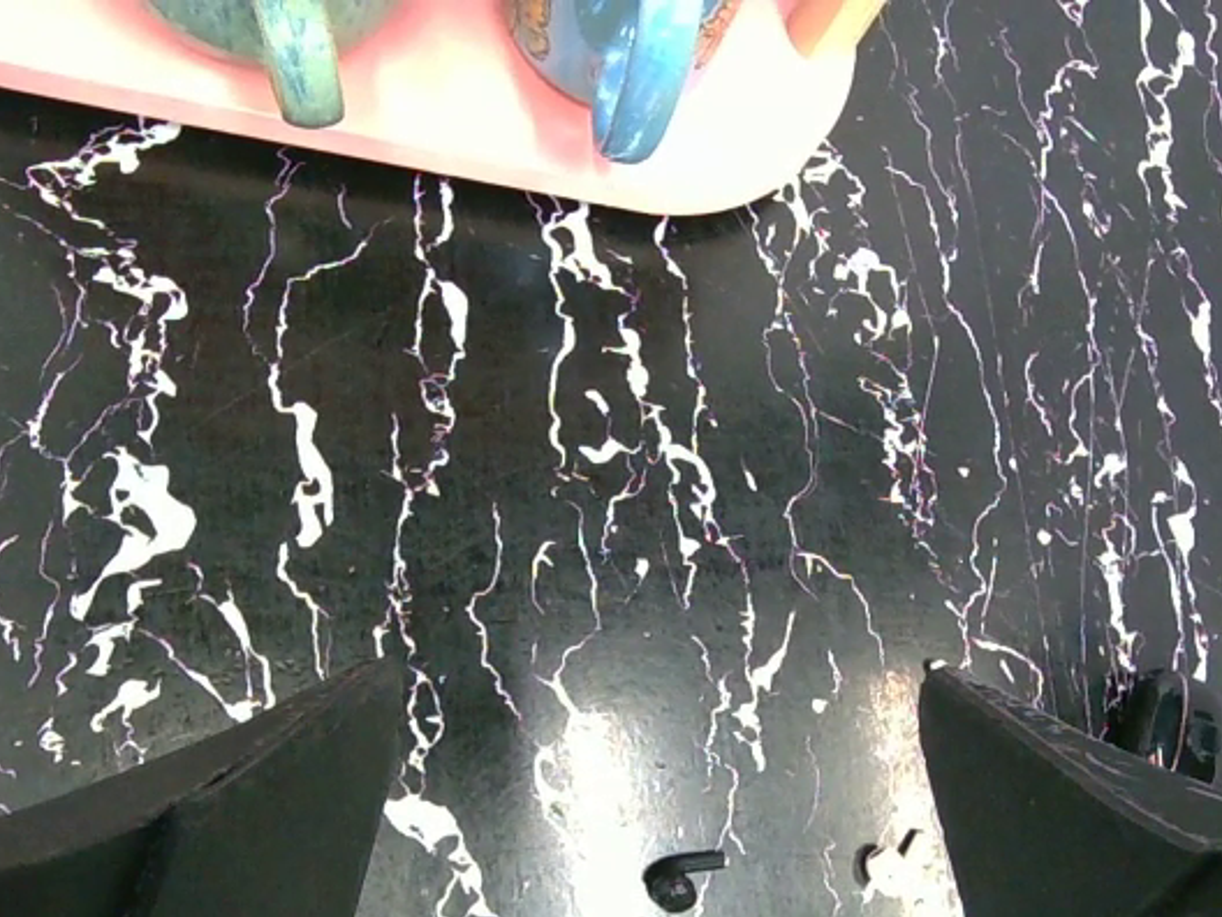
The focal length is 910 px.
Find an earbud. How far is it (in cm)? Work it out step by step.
Location: (670, 885)
Endpoints: (657, 901), (699, 852)
Size in the image = sqrt((699 - 657)^2 + (901 - 852)^2) = 65 px
Physical size ≈ 2.3 cm
Depth = focal length * physical size / size in the image = 910 * 2.3 / 65 = 32.2 cm
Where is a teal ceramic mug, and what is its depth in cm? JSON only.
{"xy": [292, 35], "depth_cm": 24.5}
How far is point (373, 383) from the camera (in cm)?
33.3
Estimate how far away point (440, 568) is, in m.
0.330
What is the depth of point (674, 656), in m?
0.349
